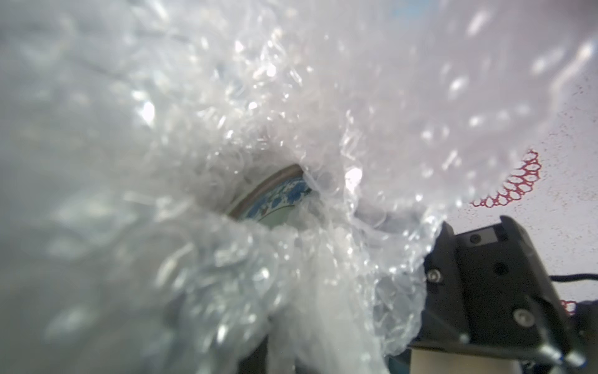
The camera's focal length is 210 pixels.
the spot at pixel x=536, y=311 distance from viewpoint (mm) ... 98
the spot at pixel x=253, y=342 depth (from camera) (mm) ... 65
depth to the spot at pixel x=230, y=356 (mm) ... 65
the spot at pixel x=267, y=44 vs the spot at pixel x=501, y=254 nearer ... spot at pixel x=267, y=44
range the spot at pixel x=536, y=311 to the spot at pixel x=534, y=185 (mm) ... 647
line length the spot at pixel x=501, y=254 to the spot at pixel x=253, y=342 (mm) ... 140
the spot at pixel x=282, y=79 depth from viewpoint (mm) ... 74
